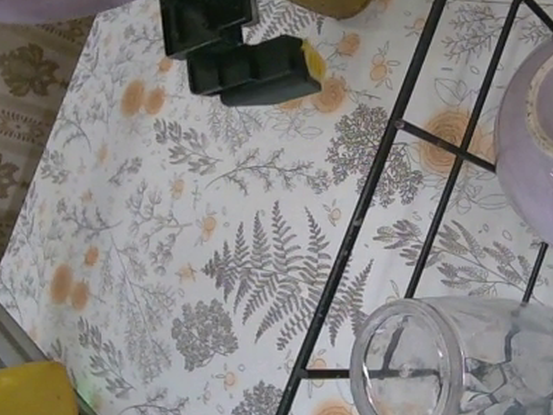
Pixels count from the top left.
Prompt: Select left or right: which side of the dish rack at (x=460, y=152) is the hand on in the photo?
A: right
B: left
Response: B

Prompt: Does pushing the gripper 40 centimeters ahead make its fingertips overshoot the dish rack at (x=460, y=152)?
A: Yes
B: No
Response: A

